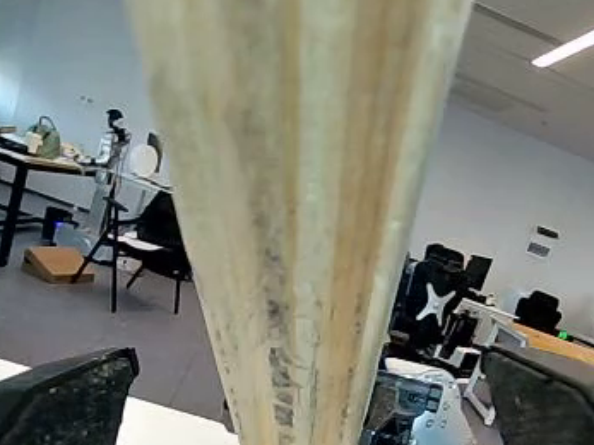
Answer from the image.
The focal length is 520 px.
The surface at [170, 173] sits 7.5 centimetres from the camera.
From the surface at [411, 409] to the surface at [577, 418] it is 25.7 centimetres.
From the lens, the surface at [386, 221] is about 7.2 centimetres away.
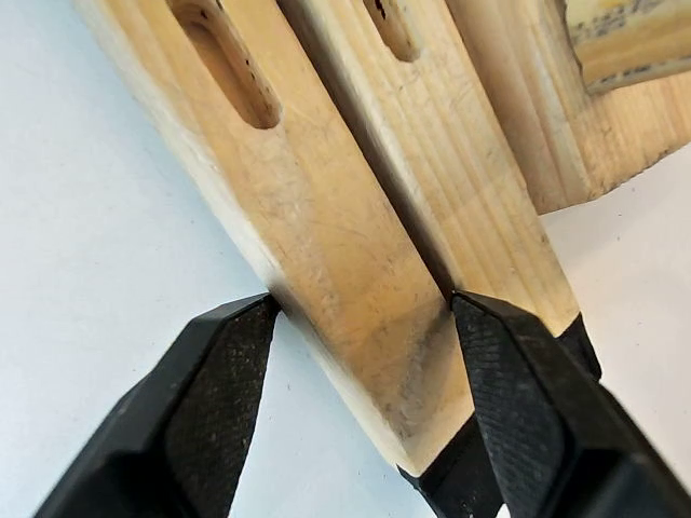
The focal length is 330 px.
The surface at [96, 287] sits 9.5 centimetres from the camera.
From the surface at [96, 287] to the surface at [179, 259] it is 2.3 centimetres.
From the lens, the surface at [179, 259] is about 10.1 centimetres away.
